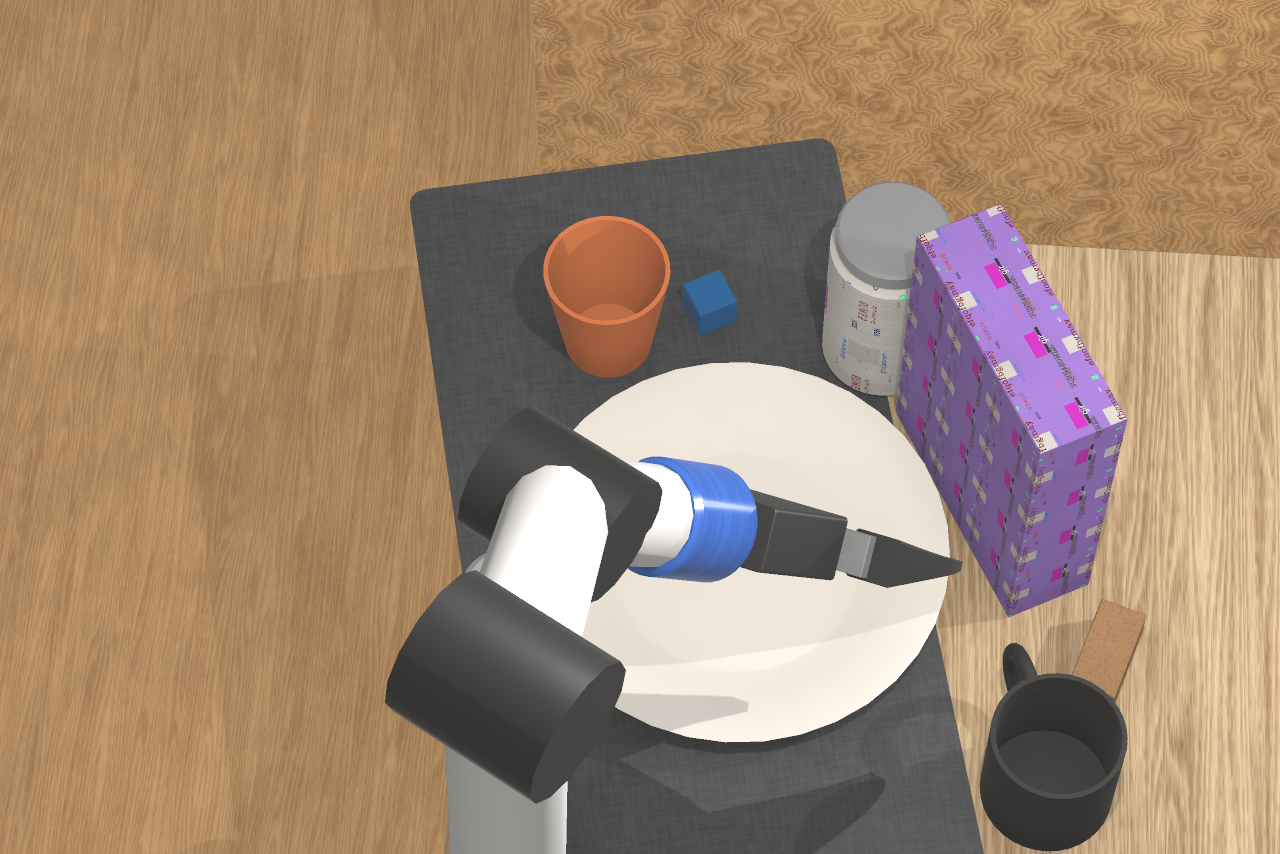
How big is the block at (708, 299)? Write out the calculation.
True size ≈ 3.5 cm
Endpoints: (699, 277), (719, 327)
Apparent size = sqrt((719 - 699)^2 + (327 - 277)^2) = 54 px
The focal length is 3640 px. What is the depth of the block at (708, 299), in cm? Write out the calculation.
Depth = focal length * true size / apparent size = 3640 * 3.5 / 54 = 235.9 cm
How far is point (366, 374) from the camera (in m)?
3.30
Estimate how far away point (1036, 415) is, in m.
2.07
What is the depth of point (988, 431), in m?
2.14
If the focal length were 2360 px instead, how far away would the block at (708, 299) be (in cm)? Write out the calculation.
Depth = focal length * true size / apparent size = 2360 * 3.5 / 54 = 153.0 cm
